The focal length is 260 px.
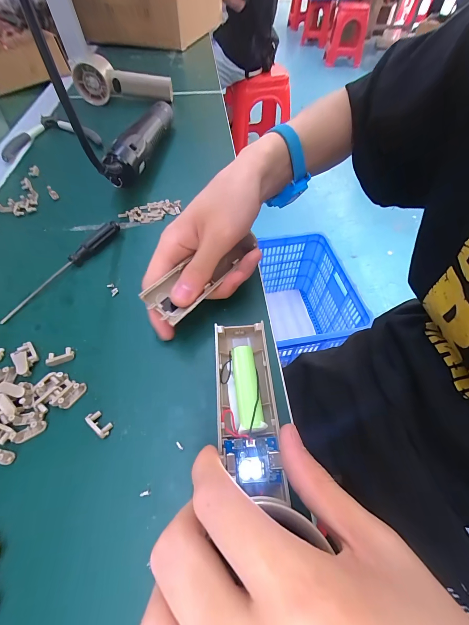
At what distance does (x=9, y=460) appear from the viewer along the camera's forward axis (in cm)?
16.0

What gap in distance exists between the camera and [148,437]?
173 mm

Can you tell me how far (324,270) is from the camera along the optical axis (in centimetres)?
91.7

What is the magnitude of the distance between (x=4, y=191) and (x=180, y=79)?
497mm

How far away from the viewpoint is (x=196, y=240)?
20.1cm

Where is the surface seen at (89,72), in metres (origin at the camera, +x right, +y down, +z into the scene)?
(-0.236, -0.390, 0.427)

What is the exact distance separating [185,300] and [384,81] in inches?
10.83

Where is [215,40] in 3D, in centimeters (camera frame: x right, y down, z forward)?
(-8.4, -117.1, 112.9)

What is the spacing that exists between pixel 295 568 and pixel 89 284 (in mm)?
247

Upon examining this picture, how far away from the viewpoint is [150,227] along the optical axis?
0.945 feet

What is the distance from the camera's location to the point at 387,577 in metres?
0.09

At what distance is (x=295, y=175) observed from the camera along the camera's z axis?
0.840ft

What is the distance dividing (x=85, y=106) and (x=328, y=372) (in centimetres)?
59.5

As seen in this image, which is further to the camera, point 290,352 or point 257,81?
point 257,81

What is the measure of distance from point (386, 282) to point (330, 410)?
1020mm

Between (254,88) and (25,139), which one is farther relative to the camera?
(254,88)

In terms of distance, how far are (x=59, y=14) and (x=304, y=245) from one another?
80.7 centimetres

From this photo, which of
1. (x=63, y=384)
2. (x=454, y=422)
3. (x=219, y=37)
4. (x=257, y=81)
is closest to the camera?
(x=63, y=384)

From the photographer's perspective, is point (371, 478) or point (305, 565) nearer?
point (305, 565)

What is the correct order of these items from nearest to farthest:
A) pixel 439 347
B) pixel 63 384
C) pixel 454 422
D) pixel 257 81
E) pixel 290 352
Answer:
pixel 63 384 → pixel 454 422 → pixel 439 347 → pixel 290 352 → pixel 257 81

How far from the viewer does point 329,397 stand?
0.34m

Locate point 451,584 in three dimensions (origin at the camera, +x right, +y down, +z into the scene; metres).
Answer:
(0.175, 0.220, 0.212)

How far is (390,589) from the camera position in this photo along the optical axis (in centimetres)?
8.5
